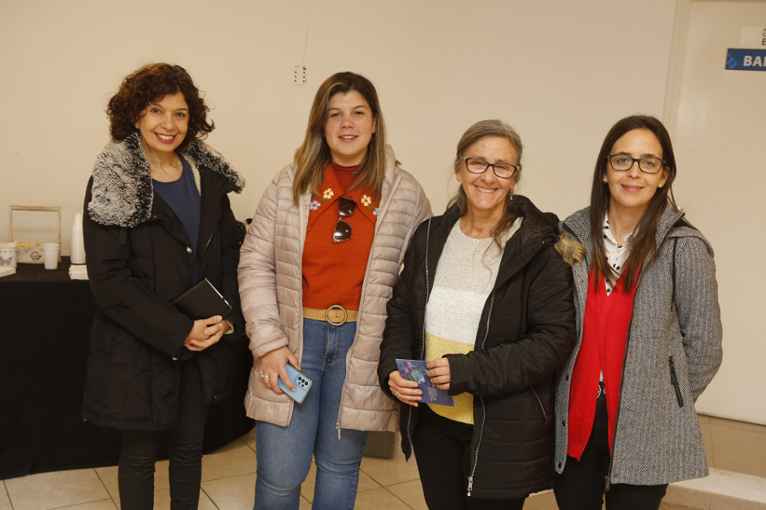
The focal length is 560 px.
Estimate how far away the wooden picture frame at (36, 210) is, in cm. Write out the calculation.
Edge pixels: (47, 206), (47, 268)
True size ≈ 31.8 cm
Size in the image = 268 - 206 = 62 px
Depth = focal length × true size / size in the image = 560 × 31.8 / 62 = 287.2 cm
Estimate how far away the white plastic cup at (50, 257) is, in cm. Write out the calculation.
Edge pixels: (51, 242), (51, 269)
True size ≈ 13.3 cm
Size in the image = 269 - 242 = 27 px
Depth = focal length × true size / size in the image = 560 × 13.3 / 27 = 275.9 cm
